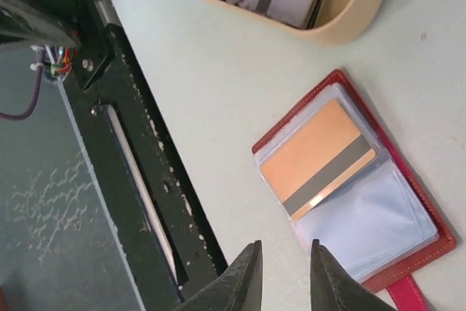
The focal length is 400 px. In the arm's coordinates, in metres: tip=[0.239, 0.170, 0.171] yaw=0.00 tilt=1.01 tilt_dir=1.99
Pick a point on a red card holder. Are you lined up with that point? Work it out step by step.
Red card holder: at (416, 260)
Where the gripper would land, going straight down: (407, 228)
Error right in the picture ≈ 0.005 m
Error up in the picture ≈ -0.022 m
Picture right, in the arm's axes = (cos(yaw), sin(yaw)) = (cos(0.00), sin(0.00)) = (1.000, 0.000)
Picture up, in the arm's axes = (-sin(yaw), cos(yaw)) = (0.000, 1.000)
Move = error right * picture right + error up * picture up = 0.005 * (1.000, 0.000) + (-0.022) * (0.000, 1.000) = (0.005, -0.022) m
Target = tip + move = (0.239, 0.170) + (0.005, -0.022) = (0.244, 0.148) m
Distance to move = sqrt(0.005^2 + (-0.022)^2) = 0.023 m
Lined up (within 0.02 m)? 0.023 >= 0.02, so no
